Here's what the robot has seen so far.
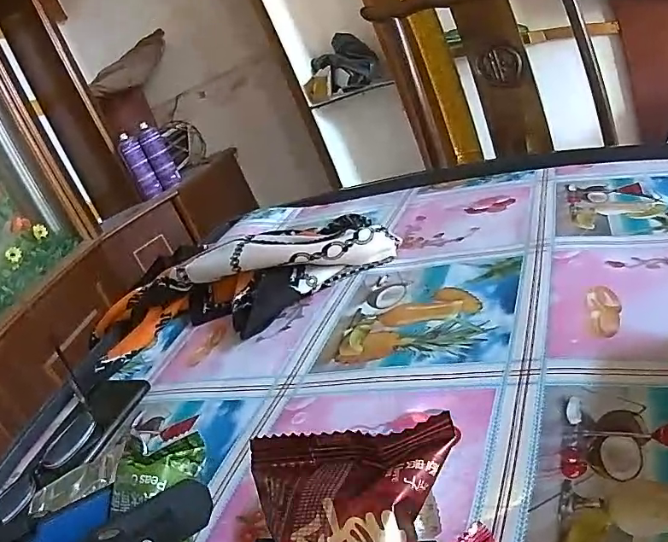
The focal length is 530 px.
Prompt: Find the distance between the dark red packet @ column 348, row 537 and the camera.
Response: 0.097 m

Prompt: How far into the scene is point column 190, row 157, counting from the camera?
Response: 1.750 m

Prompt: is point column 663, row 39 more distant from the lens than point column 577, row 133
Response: no

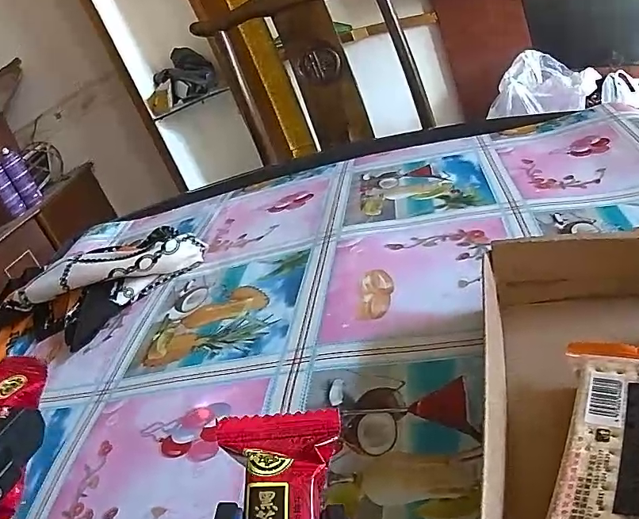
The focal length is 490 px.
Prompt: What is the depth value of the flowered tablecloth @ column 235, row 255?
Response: 0.430 m

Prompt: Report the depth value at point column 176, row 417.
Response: 0.263 m

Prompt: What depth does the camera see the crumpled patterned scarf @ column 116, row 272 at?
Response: 0.406 m

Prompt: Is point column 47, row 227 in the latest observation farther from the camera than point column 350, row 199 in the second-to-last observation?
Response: yes

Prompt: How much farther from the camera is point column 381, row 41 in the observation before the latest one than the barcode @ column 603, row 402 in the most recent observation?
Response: 1.196 m

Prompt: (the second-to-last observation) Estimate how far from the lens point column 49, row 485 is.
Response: 0.288 m

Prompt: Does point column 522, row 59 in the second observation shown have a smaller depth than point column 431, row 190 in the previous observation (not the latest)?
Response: no

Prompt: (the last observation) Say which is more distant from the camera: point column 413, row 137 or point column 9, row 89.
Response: point column 9, row 89

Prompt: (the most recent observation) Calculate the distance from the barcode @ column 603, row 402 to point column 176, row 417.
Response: 0.225 m

